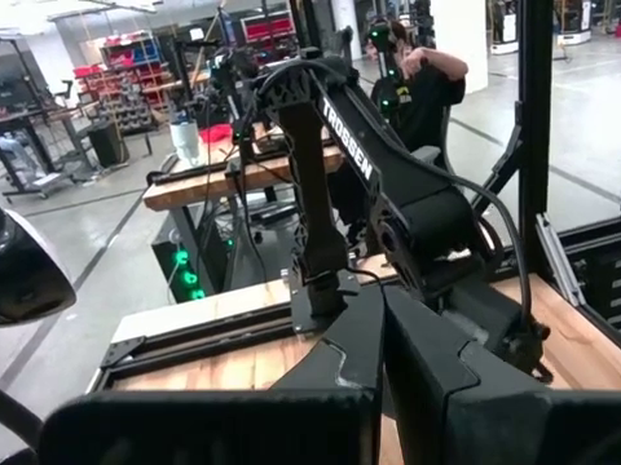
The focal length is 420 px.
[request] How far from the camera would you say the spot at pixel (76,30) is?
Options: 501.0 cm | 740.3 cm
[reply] 501.0 cm
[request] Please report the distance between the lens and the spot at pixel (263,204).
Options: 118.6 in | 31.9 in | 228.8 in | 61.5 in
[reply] 118.6 in
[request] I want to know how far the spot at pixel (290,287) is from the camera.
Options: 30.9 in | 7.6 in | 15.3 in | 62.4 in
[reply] 30.9 in
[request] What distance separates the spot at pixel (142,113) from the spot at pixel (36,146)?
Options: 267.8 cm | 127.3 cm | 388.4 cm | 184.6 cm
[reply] 127.3 cm
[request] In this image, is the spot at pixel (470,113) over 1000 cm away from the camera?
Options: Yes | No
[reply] No
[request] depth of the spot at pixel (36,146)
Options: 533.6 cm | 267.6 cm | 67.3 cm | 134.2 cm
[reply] 533.6 cm
